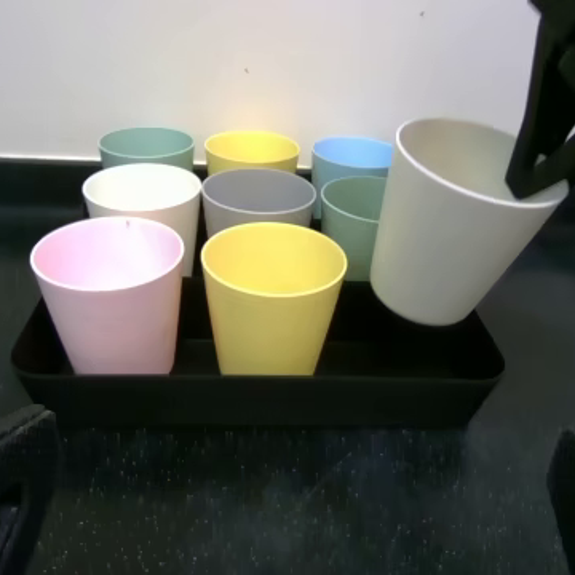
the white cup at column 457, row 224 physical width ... 6.8 cm.
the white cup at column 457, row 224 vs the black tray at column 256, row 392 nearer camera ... The white cup.
